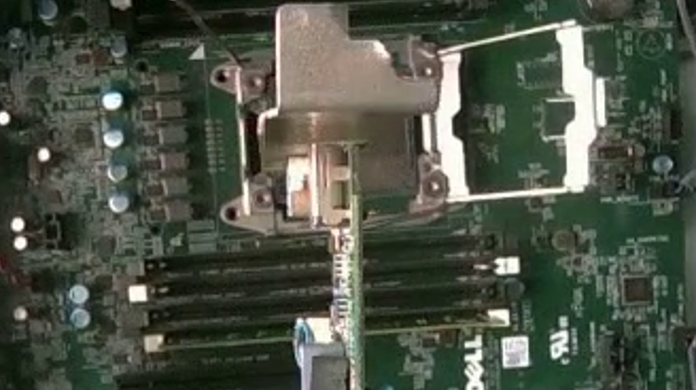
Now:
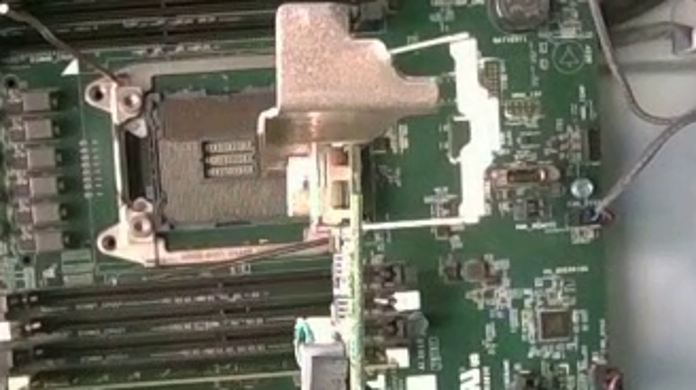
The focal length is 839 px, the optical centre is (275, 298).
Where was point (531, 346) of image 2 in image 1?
[615, 309]
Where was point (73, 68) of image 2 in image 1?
[199, 53]
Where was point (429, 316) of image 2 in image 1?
[525, 281]
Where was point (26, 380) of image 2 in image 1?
[161, 338]
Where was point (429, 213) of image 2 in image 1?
[523, 186]
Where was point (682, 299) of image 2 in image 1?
out of view
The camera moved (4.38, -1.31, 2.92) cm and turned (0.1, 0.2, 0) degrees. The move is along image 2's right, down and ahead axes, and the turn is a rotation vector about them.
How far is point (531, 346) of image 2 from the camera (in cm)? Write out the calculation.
Same point in image 1: (615, 309)
Lens distortion: small
With the camera's turn undone = (615, 309) rotated by (-0.1, -0.2, 0) degrees = (612, 310)
Disparity in x = 612 - 531 = 81 px
Pixels from centre = 612 - 275 = 337 px
Depth = (focal length * move right - pixels from centre * move ahead) / disparity = (839 * 4.38 - 337 * 2.92) / 81 = (3674.82 - 984.04) / 81 = 2690.78 / 81 = 33.2 cm
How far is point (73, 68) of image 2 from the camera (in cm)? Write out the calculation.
Same point in image 1: (199, 53)
Lens distortion: small
With the camera's turn undone = (199, 53) rotated by (-0.1, -0.2, 0) degrees = (196, 55)
Disparity in x = 196 - 73 = 123 px
Pixels from centre = 196 - 275 = -79 px
Depth = (focal length * move right - pixels from centre * move ahead) / disparity = (839 * 4.38 - (-79) * 2.92) / 123 = (3674.82 - (-230.68)) / 123 = 3905.5 / 123 = 31.8 cm
